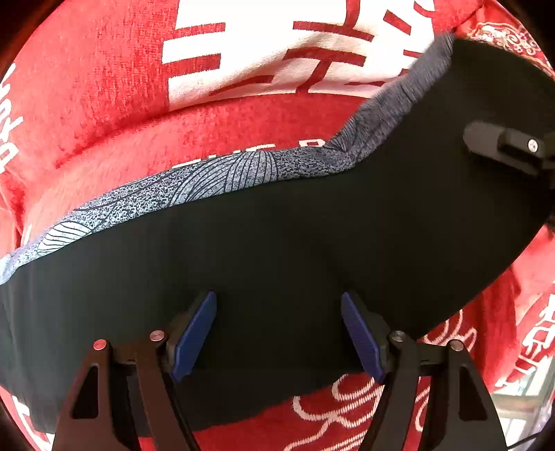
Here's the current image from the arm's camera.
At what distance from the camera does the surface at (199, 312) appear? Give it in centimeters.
Around 8.5 centimeters.
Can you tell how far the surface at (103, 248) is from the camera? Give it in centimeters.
Around 11.2 centimeters.
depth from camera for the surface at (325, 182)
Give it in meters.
Around 0.145 meters.
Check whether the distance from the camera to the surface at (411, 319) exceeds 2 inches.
Yes.
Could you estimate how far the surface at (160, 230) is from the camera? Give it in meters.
Around 0.119 meters.
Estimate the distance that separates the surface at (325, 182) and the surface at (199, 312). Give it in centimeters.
Around 11.4 centimeters.
